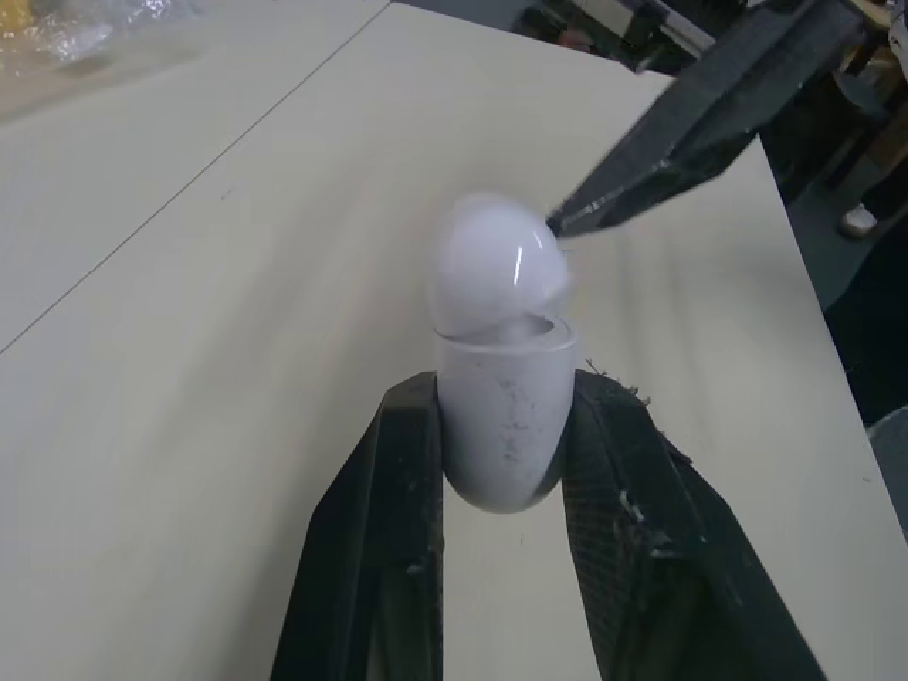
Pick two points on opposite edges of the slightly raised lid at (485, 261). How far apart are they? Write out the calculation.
True size ~ 1.8 cm
Opposite edges: (432, 278), (555, 240)
Apparent size = sqrt((555 - 432)**2 + (278 - 240)**2) = 129 px
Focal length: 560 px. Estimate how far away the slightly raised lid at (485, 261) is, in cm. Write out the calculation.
Distance from the camera = focal length * true size / apparent size = 560 * 1.8 / 129 = 7.8 cm
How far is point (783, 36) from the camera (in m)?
0.094
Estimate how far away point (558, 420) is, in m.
0.076
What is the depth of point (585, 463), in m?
0.072
